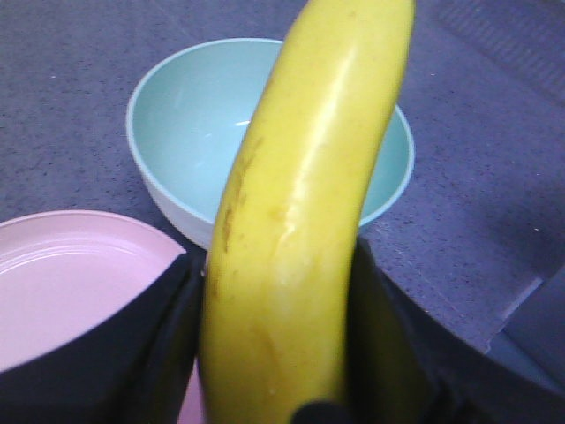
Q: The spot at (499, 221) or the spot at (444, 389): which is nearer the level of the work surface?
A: spot at (499, 221)
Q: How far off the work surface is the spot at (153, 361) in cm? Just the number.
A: 20.5
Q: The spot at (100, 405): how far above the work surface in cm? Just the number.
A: 22.3
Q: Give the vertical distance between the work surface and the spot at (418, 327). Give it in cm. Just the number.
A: 21.1
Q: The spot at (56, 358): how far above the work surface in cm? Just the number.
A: 21.4
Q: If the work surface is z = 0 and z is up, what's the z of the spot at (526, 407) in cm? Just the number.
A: 22.9
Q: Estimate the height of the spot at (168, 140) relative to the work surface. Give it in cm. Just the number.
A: 4.6
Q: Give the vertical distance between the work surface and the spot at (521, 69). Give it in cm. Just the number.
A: 0.0
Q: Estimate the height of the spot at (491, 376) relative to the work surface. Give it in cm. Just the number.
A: 22.3
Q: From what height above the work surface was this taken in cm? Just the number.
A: 29.1
